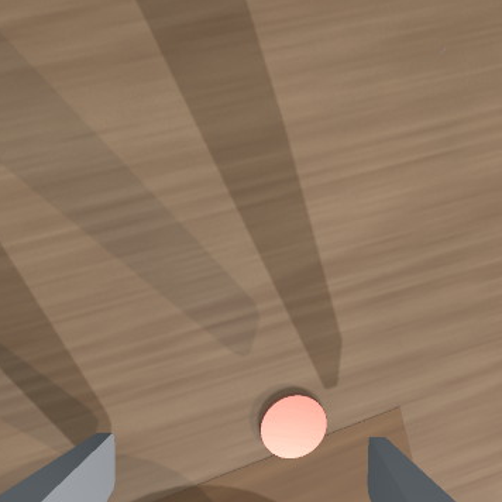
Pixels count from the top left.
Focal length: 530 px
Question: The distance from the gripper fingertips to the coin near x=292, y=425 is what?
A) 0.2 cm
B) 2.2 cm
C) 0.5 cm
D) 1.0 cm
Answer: B

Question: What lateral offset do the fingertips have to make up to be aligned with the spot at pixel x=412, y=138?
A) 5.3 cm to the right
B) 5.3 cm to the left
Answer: A

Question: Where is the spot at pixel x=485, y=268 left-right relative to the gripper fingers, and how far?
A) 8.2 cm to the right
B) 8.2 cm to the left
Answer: A

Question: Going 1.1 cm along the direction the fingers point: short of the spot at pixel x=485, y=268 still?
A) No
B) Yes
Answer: B

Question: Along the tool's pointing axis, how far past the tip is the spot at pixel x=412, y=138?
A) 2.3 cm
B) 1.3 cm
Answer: B

